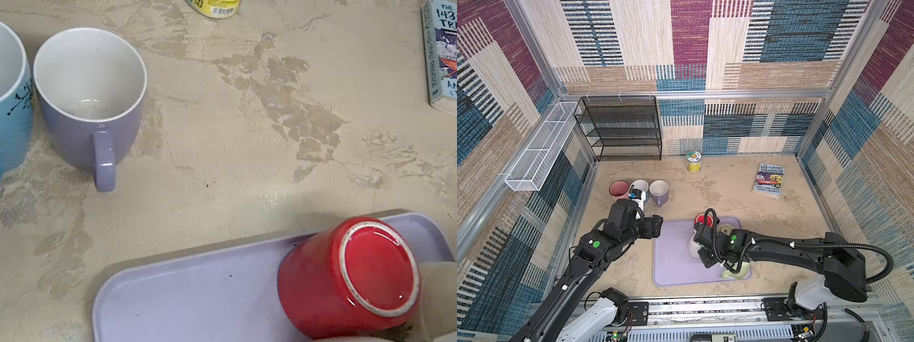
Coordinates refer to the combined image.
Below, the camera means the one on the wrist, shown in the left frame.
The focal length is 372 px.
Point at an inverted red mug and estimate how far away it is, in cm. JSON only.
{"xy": [344, 280], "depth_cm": 27.3}
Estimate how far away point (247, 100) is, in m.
0.44
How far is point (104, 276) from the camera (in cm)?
32.0
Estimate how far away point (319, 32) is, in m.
0.52
